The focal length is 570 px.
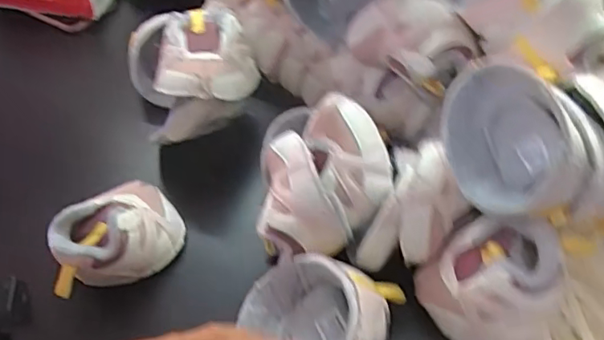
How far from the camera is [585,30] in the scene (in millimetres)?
395

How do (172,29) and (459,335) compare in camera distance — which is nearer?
(459,335)

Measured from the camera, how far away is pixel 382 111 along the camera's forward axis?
558 mm

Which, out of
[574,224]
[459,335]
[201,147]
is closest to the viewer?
[574,224]

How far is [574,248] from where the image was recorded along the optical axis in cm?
40.3

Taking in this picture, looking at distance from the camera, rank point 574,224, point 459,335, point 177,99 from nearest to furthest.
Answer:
point 574,224, point 459,335, point 177,99

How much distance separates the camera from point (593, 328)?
0.41 m

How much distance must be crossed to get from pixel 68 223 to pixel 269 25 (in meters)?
0.31

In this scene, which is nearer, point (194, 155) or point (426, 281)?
point (426, 281)

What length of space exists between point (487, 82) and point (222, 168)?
0.30 meters

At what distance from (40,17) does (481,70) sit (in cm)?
54.9

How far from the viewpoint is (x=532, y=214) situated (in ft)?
1.28

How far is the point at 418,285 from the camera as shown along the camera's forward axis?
45.8cm

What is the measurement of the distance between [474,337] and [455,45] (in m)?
0.23

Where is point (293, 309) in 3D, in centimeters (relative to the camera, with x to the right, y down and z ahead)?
(-0.6, 10.7, 44.0)

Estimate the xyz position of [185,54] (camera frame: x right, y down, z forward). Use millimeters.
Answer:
(-107, -106, 527)

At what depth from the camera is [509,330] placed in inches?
16.05

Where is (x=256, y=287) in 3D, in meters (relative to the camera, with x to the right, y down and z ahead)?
(-0.035, 0.090, 0.439)

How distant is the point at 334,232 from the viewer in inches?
17.02

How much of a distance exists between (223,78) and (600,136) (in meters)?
0.30

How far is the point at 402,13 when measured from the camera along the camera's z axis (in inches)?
18.76

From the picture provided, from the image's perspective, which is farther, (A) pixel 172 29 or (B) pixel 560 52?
(A) pixel 172 29

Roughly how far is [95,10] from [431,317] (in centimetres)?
55.8
